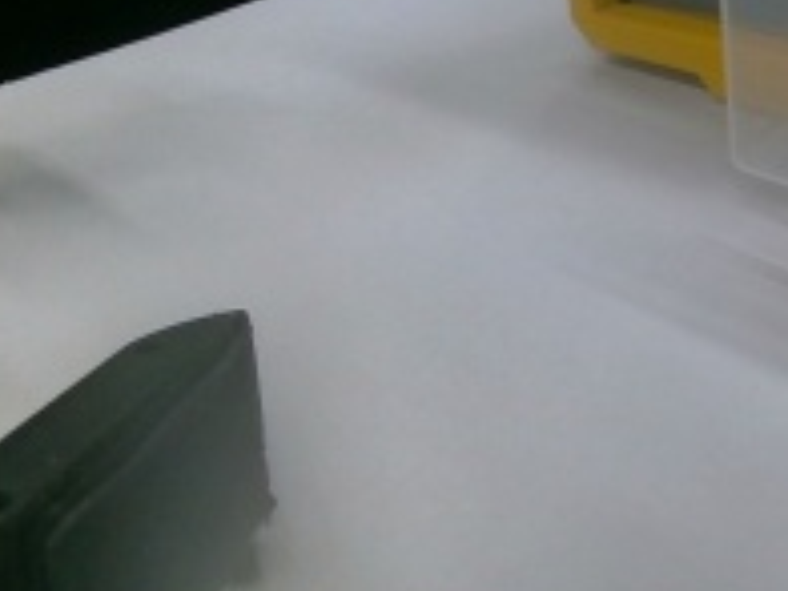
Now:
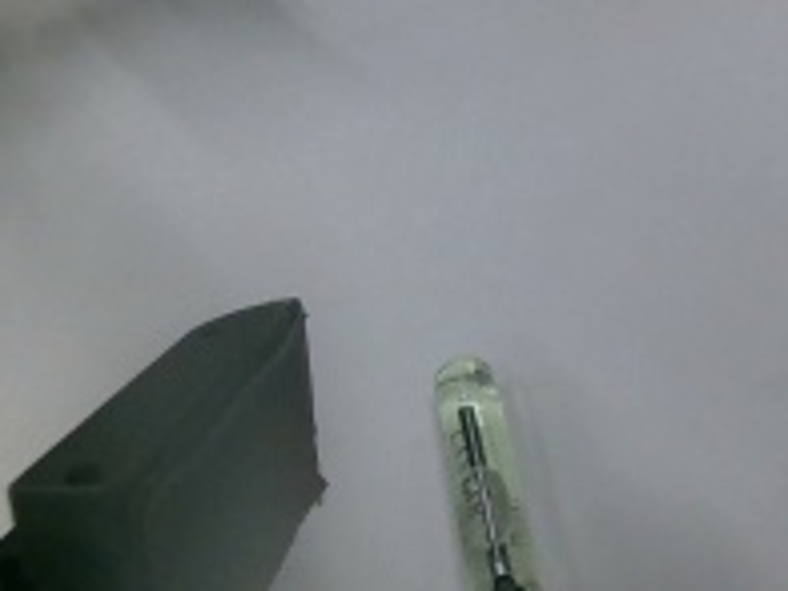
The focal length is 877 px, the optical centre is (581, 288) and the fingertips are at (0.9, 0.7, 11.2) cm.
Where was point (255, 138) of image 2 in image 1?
[63, 289]
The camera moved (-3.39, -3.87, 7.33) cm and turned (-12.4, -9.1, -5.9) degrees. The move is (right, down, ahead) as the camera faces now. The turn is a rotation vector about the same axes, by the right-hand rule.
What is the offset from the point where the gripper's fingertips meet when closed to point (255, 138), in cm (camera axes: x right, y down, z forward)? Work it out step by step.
Same point in image 1: (63, 289)
Lens distortion: small
Without the rotation = (63, 289) rotated by (12.4, 9.1, 5.9) degrees = (237, 59)
Shift in y = 59 − 138 = -79 px
Pixels from centre = 59 − 288 = -229 px
Depth = (focal length × move down − pixels from centre × move ahead) / shift = (877 × (-3.87) − (-229) × 7.33) / (-79) = (-3393.99 − (-1678.57)) / (-79) = -1715.42 / (-79) = 21.7 cm
Right of the camera = (x − centre x) × depth / focal length = (255 − 581) × 21.7 / 877 = -8.1 cm
Down from the camera = (y − centre y) × depth / focal length = (138 − 288) × 21.7 / 877 = -3.7 cm
From the fingertips = (right, down, depth) − fingertips = (-8.1, -3.7, 21.7) − (0.9, 0.7, 11.2) = (-9.0, -4.4, 10.5) cm
Between the fingers? no
